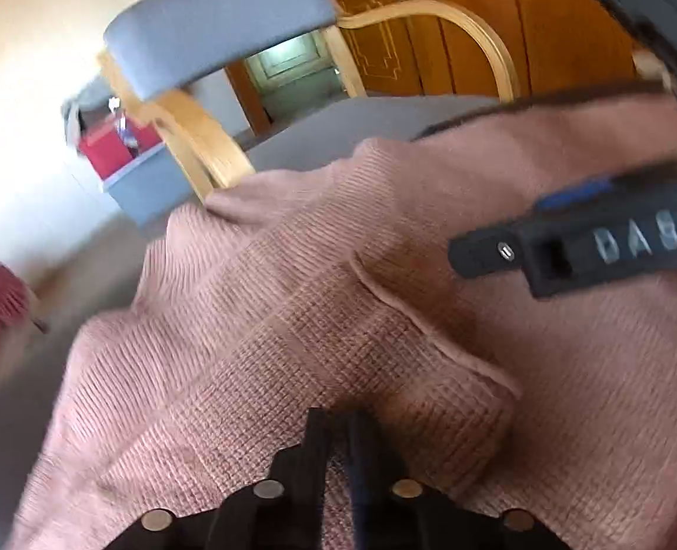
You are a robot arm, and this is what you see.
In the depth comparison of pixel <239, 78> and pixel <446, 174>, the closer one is pixel <446, 174>.
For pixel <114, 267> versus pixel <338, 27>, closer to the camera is pixel <338, 27>.
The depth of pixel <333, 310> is 15.6 centimeters.
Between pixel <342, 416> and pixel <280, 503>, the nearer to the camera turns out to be pixel <280, 503>.
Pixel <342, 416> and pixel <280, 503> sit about 5.4 centimeters from each other.
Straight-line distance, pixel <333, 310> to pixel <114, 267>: 183.6 centimeters.
